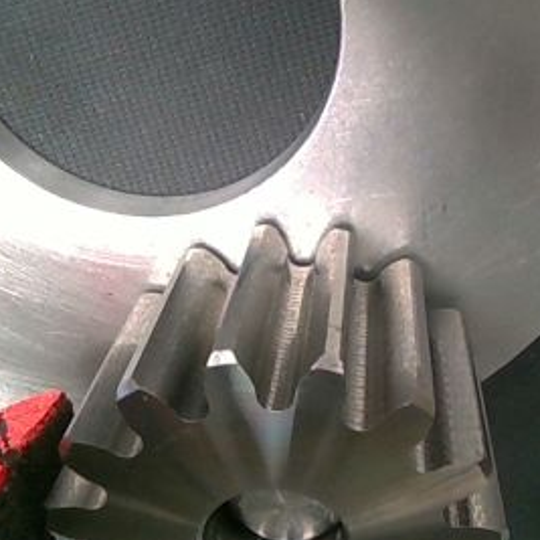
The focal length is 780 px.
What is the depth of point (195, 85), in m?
0.101
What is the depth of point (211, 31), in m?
0.098
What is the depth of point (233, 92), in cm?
10.1
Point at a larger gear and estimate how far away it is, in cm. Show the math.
Position in the image: (280, 486)
Edge pixels: (51, 503), (484, 420)
Size in the image = sqrt((484 - 51)^2 + (503 - 420)^2) = 441 px
True size: about 4.6 cm
Distance from the camera = focal length * true size / size in the image = 780 * 4.6 / 441 = 8.1 cm
